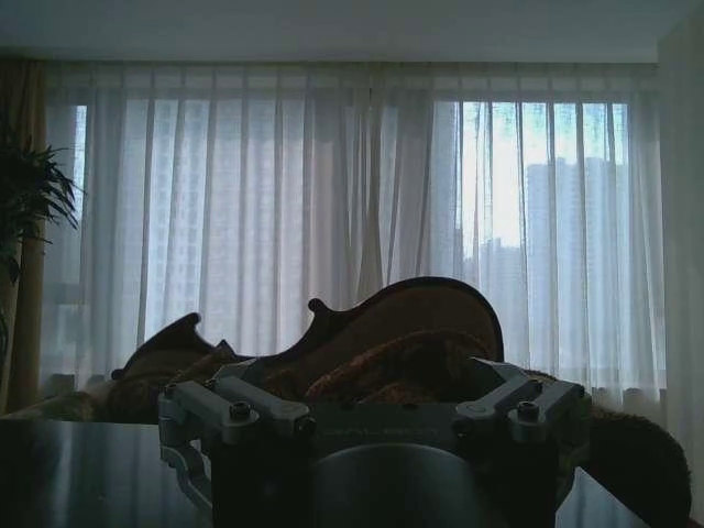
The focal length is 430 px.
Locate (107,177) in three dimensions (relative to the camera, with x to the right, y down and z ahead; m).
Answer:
(-1.457, -0.547, 2.590)

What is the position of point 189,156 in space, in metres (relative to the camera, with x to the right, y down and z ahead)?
(-0.947, -0.668, 2.575)

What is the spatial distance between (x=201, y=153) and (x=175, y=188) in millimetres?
264

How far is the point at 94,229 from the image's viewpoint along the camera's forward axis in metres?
2.57

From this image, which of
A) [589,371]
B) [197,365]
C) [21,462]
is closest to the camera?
[21,462]

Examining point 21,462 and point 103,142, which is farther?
point 103,142

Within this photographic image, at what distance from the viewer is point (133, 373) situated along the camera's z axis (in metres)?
1.82

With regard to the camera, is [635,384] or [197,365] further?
[635,384]

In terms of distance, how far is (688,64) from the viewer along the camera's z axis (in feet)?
6.06

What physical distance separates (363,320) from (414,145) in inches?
48.58

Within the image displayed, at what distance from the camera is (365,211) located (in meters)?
2.52

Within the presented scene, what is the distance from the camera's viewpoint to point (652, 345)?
8.092 ft

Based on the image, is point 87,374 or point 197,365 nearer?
point 197,365

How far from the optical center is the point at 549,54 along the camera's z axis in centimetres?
227.7

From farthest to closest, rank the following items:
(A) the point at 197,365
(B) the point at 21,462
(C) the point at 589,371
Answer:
(C) the point at 589,371 → (A) the point at 197,365 → (B) the point at 21,462

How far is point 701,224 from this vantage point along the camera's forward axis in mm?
1762

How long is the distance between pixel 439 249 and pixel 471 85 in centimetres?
101.7

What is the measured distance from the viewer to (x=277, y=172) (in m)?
2.56

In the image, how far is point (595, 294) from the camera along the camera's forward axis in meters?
2.47

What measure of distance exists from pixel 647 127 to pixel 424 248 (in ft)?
4.99

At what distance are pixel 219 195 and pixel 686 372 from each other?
2.50m

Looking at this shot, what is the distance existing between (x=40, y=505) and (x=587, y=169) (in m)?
2.84

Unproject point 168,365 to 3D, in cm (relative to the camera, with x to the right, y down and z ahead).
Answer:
(-75.9, 41.8, 182.2)
